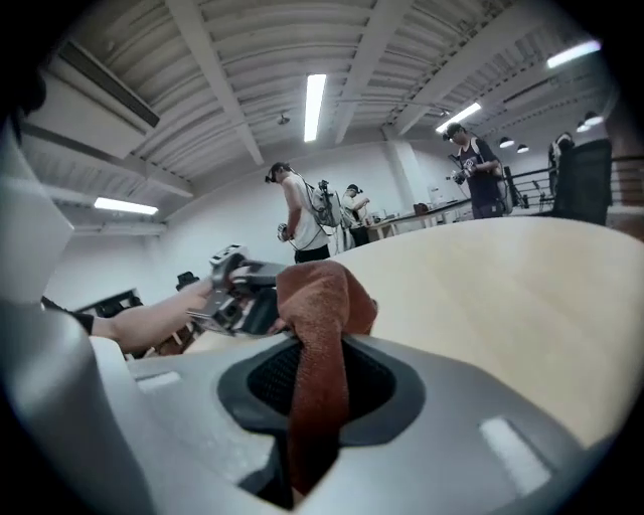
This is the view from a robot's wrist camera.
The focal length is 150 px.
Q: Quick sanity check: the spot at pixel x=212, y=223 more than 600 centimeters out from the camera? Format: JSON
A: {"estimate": false}
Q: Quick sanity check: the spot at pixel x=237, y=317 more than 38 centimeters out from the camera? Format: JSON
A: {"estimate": false}
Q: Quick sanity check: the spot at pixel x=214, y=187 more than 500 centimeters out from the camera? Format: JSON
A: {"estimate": false}
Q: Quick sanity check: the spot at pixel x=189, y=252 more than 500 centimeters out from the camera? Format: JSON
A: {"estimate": false}
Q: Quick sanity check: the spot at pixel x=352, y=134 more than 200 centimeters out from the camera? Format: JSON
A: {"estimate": true}
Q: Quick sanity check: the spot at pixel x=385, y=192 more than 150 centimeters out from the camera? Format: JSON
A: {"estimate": true}
